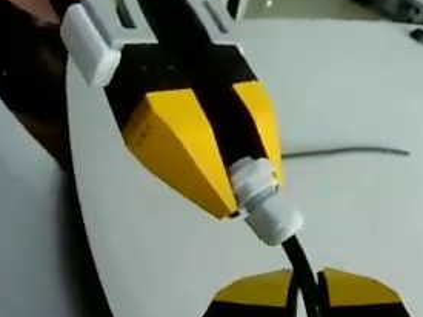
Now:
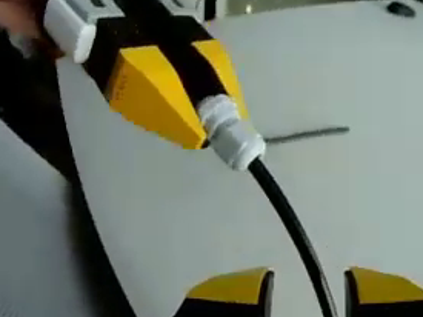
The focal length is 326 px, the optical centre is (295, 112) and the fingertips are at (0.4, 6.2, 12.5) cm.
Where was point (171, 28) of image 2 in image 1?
[211, 62]
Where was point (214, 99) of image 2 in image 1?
[251, 164]
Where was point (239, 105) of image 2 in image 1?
[275, 166]
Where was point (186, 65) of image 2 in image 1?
[223, 117]
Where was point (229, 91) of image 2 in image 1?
[269, 153]
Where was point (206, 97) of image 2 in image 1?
[242, 159]
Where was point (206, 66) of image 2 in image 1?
[247, 121]
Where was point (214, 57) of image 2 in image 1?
[257, 108]
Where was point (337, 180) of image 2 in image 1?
[341, 206]
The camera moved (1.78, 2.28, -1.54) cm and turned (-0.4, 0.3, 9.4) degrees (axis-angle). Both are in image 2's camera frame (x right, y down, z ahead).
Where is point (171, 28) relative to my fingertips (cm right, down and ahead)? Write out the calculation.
Same point in image 1: (211, 62)
Lens distortion: too large to triangulate
Depth by eye ~ 14.9 cm
Right of the camera ~ -6.1 cm
Down from the camera ~ -4.2 cm
From the fingertips = (right, down, depth) - fingertips = (-6.1, -4.2, 14.9) - (0.4, 6.2, 12.5) = (-6.5, -10.4, 2.4) cm
Between the fingers? no
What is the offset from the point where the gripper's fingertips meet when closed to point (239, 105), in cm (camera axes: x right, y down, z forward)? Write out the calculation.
Same point in image 1: (275, 166)
Lens distortion: small
Without the rotation = (275, 166) rotated by (0.4, -0.3, -9.4) degrees = (282, 166)
Disparity in y = 166 - 105 = 61 px
Pixels from centre = 166 - 112 = 54 px
Depth = (focal length * move down - pixels from centre * move ahead) / disparity = (326 * 2.28 - 54 * (-1.54)) / 61 = (743.28 - (-83.16)) / 61 = 826.44 / 61 = 13.5 cm
Right of the camera = (x - centre x) * depth / focal length = (239 - 295) * 13.5 / 326 = -2.3 cm
Down from the camera = (y - centre y) * depth / focal length = (105 - 112) * 13.5 / 326 = -0.3 cm
From the fingertips = (right, down, depth) - fingertips = (-2.3, -0.3, 13.5) - (0.4, 6.2, 12.5) = (-2.7, -6.5, 1.0) cm
Between the fingers? no
